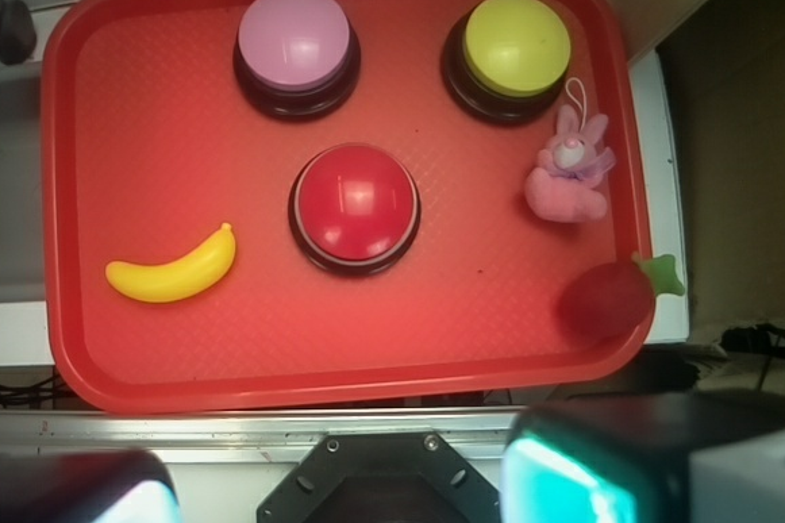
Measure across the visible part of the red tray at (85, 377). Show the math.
Actual size ≈ 40.8 cm
Opposite edges: (44, 203), (642, 185)
Size in pixels = √((642 − 44)² + (203 − 185)²) = 598 px
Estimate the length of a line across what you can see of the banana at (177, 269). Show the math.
Actual size ≈ 8.2 cm
Opposite edges: (117, 291), (235, 250)
Size in pixels = √((235 − 117)² + (291 − 250)²) = 125 px
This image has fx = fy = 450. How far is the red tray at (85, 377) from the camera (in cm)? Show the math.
Depth = focal length × actual size ÷ size in pixels = 450 × 40.8 ÷ 598 = 30.7 cm
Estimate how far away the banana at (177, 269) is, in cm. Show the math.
Depth = focal length × actual size ÷ size in pixels = 450 × 8.2 ÷ 125 = 29.5 cm
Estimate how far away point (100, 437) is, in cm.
28.7
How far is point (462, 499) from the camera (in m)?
0.26
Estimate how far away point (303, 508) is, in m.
0.26
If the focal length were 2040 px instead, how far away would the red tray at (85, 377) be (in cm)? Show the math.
Depth = focal length × actual size ÷ size in pixels = 2040 × 40.8 ÷ 598 = 139.2 cm
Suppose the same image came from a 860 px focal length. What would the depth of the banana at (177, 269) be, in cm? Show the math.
Depth = focal length × actual size ÷ size in pixels = 860 × 8.2 ÷ 125 = 56.4 cm
